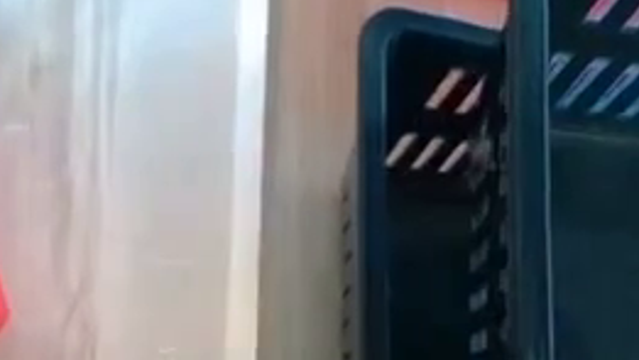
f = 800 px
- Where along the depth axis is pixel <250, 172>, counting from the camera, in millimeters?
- about 345 mm
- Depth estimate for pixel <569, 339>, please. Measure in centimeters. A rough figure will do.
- about 16 cm
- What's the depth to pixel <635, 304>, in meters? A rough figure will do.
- about 0.17 m
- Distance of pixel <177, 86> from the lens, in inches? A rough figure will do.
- about 14 in
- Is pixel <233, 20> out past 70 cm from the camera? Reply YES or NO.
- NO
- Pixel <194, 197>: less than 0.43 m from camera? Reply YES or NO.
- YES
